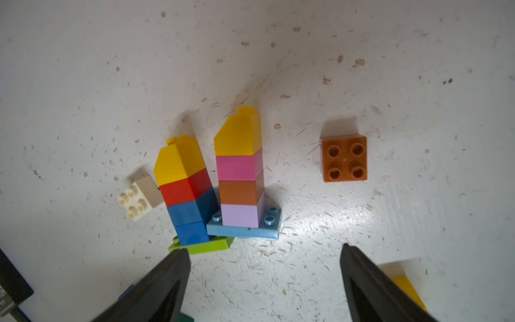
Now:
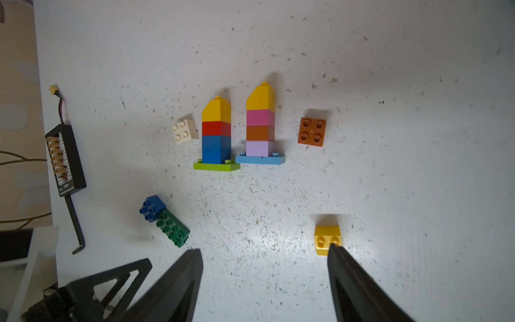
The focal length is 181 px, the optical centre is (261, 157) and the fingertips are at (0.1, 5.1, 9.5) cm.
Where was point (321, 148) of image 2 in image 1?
[363, 180]
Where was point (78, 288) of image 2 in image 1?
out of view
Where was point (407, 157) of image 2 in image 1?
[501, 159]
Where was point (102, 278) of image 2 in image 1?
out of view
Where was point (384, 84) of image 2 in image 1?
[447, 50]
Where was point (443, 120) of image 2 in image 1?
out of view
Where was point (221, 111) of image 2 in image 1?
[183, 161]
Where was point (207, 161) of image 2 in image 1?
[186, 242]
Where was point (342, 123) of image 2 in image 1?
[385, 129]
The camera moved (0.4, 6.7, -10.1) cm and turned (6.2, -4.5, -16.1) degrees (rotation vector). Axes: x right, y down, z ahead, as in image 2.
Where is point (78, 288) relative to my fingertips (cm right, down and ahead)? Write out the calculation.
Same point in image 1: out of view, so can't triangulate
Depth ≈ 19.2 cm
Right of the camera ≈ -19.5 cm
Down from the camera ≈ 13.0 cm
From the fingertips = (right, down, depth) - fingertips = (-19.5, 13.0, 19.2) - (0.1, 5.1, 9.5) = (-19.6, 7.9, 9.7) cm
Is that point where the fingertips would close? no
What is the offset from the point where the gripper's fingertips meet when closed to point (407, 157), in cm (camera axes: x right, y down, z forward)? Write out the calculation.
Same point in image 1: (501, 159)
Lens distortion: small
Without the rotation = (501, 159) rotated by (-6.2, 4.5, 16.1) degrees = (538, 259)
Parallax in x = 538 - 407 = 131 px
Pixels from centre = 538 - 261 = 277 px
Depth = (focal length · move right - pixels from centre · move ahead) / parallax = (181 · 0.4 - 277 · (-10.1)) / 131 = (72.4 - (-2797.7)) / 131 = 2870.1 / 131 = 21.9 cm
Right of the camera = (x - centre x) · depth / focal length = (407 - 261) · 21.9 / 181 = 17.7 cm
Down from the camera = (y - centre y) · depth / focal length = (157 - 157) · 21.9 / 181 = 0.0 cm
From the fingertips = (right, down, depth) - fingertips = (17.7, 0.0, 21.9) - (0.1, 5.1, 9.5) = (17.6, -5.1, 12.4) cm
Is that point where the fingertips would close? no
